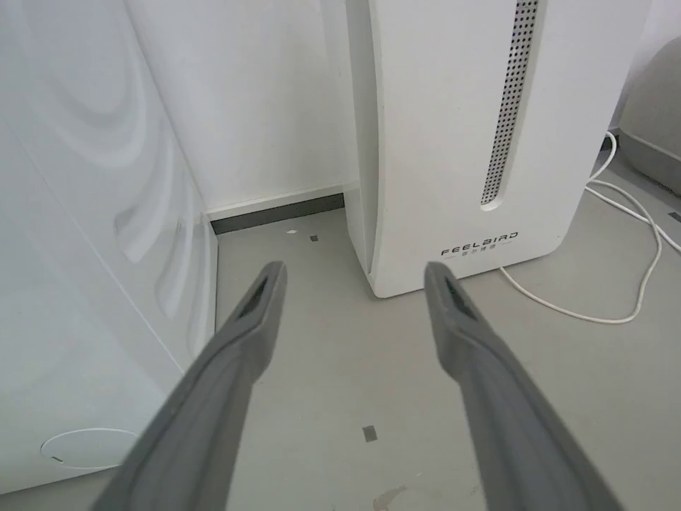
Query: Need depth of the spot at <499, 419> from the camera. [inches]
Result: 2.6 in
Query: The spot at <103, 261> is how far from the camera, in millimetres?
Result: 319 mm
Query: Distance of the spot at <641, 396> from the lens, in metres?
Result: 0.468 m
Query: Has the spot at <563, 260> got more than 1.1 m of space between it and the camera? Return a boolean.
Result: false
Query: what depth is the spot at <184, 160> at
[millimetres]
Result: 757 mm
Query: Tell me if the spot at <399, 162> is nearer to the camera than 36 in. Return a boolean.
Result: true
